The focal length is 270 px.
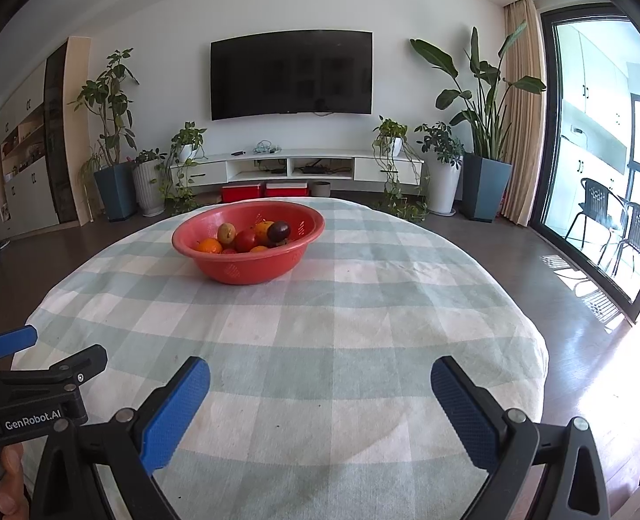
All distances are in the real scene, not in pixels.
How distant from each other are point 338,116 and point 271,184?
0.814 m

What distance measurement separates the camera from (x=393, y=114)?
1.977m

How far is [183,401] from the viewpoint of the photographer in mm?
77

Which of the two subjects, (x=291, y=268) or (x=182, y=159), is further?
(x=182, y=159)

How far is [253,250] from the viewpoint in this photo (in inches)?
12.55

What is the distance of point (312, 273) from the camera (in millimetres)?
332

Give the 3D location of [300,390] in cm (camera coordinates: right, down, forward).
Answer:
(-1.5, 9.7, 18.4)

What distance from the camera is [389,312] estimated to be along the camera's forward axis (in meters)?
0.264

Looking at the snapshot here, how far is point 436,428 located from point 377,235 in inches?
13.06

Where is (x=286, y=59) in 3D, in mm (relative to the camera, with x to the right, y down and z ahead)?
(-270, -1648, 1734)

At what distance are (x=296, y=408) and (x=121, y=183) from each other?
260.1 cm

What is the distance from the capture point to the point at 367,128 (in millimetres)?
2083

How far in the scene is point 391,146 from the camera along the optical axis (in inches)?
71.09

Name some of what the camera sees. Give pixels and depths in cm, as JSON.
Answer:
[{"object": "table", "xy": [363, 328], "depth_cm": 24.4}]

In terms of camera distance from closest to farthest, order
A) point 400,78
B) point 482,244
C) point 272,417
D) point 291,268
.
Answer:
point 272,417 < point 291,268 < point 482,244 < point 400,78

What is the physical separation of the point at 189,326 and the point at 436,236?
41.1cm

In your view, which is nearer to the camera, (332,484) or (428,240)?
(332,484)

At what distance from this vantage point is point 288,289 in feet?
0.986
